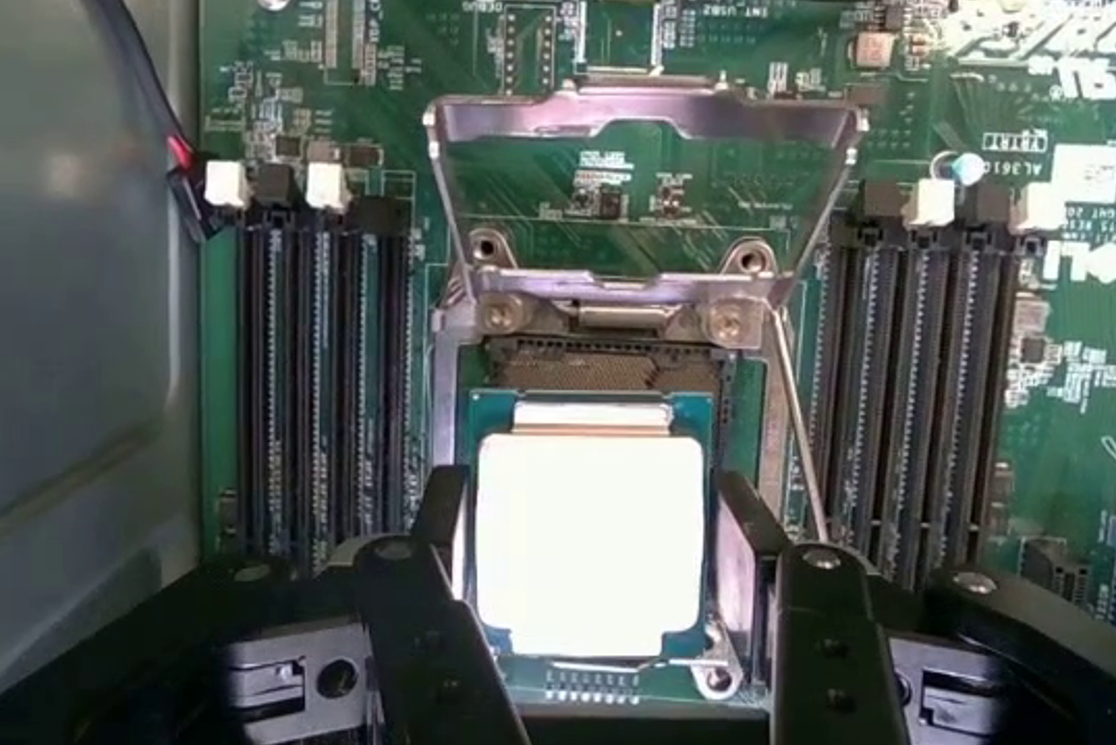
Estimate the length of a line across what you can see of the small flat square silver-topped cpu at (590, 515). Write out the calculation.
True size ≈ 3.8 cm
Endpoints: (590, 436), (590, 656)
Size in pixels = 656 - 436 = 220 px
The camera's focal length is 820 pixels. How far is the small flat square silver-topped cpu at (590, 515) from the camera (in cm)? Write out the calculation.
Depth = focal length * true size / size in pixels = 820 * 3.8 / 220 = 14.2 cm
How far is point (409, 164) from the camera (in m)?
0.175
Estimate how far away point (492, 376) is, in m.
0.176
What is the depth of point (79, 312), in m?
0.142
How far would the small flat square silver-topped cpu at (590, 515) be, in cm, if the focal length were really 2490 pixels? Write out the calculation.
Depth = focal length * true size / size in pixels = 2490 * 3.8 / 220 = 43.0 cm
